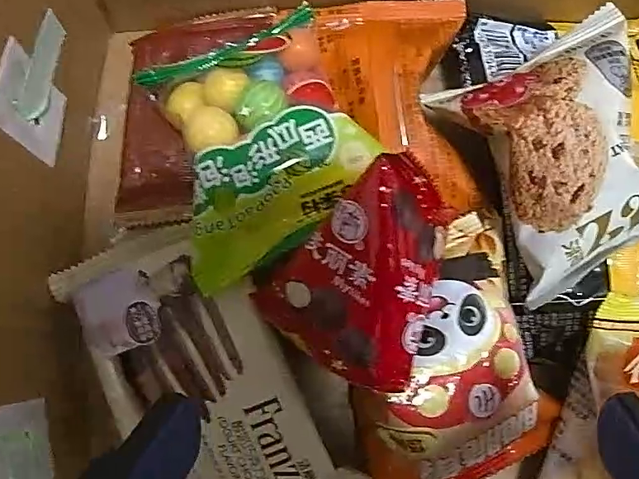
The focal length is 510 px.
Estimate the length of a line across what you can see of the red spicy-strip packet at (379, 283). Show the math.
Real size ≈ 6.1 cm
Edge pixels: (313, 358), (449, 207)
Size in the image = √((449 - 313)² + (358 - 207)²) = 203 px
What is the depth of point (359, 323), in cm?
13.6
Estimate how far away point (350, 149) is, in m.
0.153
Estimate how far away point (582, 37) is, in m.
0.165
